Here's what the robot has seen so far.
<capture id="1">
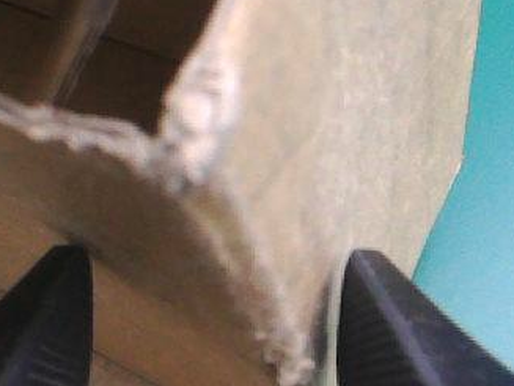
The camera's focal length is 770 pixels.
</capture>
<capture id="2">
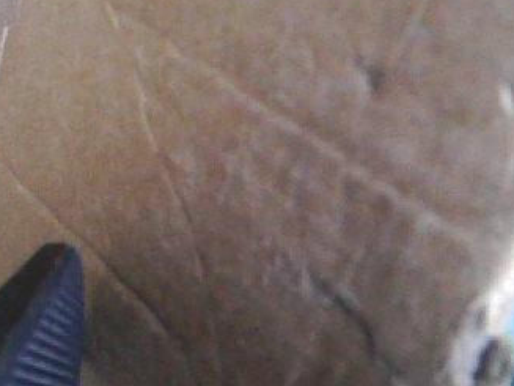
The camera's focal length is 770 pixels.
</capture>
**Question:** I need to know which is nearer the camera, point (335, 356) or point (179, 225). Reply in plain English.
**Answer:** Comparing point (335, 356) and point (179, 225), the smaller distance from the camera belongs to point (335, 356).

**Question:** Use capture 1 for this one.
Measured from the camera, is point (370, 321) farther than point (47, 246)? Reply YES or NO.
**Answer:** NO.

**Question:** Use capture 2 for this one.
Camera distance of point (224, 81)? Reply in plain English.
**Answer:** Relative to the camera, point (224, 81) sits at a depth of 10.7 centimetres.

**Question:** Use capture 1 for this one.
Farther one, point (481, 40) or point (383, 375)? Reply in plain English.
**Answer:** Comparing point (383, 375) and point (481, 40), the more distant object is point (481, 40).

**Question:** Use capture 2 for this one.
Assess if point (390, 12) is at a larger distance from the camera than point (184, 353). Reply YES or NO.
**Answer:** NO.

